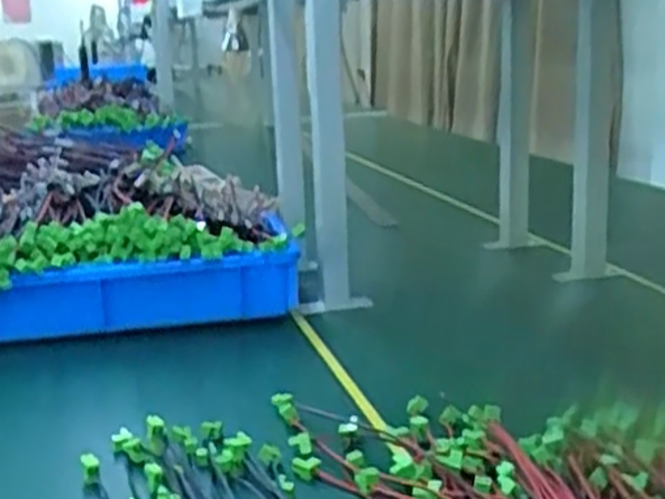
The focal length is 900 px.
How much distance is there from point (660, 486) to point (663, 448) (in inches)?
1.05

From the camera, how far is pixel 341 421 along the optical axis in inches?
28.85

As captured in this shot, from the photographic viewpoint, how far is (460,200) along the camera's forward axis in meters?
1.815

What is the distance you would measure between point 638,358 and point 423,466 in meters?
0.808

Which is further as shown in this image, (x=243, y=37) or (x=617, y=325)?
(x=243, y=37)

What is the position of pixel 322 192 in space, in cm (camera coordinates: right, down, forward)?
(-1.5, -8.1, 127.7)

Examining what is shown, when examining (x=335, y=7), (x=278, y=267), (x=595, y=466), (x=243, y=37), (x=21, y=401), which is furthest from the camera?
(x=243, y=37)

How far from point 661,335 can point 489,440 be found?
715 millimetres

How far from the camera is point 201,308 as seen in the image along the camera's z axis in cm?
99.6

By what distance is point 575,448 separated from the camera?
0.645 m

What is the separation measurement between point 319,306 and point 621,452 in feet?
1.687

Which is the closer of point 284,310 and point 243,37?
point 284,310

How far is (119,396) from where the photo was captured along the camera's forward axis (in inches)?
33.29

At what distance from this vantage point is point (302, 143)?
1.258 metres

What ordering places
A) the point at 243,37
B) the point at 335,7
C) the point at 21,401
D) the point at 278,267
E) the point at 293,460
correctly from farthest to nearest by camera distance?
the point at 243,37 > the point at 335,7 > the point at 278,267 > the point at 21,401 > the point at 293,460

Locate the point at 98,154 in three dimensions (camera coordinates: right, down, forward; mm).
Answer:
(-359, -145, 1371)

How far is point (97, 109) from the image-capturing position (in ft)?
9.123

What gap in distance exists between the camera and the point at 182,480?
25.79 inches

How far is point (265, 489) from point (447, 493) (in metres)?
0.129

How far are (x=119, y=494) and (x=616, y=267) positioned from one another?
2.567 ft

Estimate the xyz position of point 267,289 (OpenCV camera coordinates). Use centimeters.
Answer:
(-7.3, 4.4, 100.0)

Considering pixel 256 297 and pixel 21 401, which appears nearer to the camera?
pixel 21 401

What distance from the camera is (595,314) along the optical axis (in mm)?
1336
